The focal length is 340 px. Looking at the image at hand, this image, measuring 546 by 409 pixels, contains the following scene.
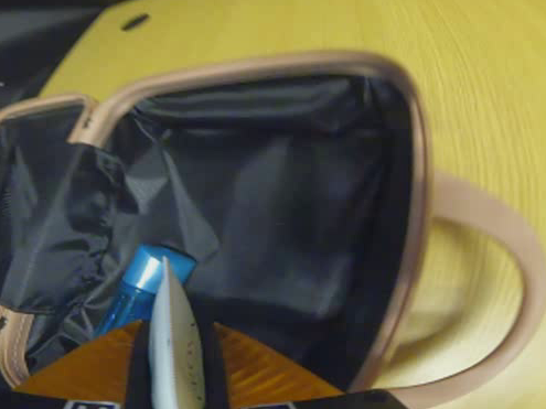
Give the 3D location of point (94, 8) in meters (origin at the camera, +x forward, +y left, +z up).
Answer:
(0.410, 0.266, 0.394)

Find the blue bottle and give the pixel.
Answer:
(142, 284)

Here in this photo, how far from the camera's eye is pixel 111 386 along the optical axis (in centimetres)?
7.4

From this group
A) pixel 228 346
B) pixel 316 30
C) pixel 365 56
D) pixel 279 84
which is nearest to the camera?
pixel 228 346

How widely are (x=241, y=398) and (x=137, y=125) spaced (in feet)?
0.83

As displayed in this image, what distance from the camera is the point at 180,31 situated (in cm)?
35.4

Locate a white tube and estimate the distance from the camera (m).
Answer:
(174, 351), 0.099 m

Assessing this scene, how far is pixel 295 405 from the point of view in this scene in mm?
74

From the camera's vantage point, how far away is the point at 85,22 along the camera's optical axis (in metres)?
0.42

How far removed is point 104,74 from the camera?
1.212 ft

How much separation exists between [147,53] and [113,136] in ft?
0.61

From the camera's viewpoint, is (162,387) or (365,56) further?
(365,56)

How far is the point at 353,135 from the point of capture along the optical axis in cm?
22.4

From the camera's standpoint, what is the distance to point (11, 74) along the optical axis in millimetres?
385

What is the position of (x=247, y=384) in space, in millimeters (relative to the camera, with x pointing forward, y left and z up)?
(89, 4, -62)

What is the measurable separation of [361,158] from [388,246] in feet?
0.27

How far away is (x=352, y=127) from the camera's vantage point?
0.22 meters

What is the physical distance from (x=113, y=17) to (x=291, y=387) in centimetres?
61.6

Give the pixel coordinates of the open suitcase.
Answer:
[236,202]

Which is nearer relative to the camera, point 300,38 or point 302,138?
point 302,138
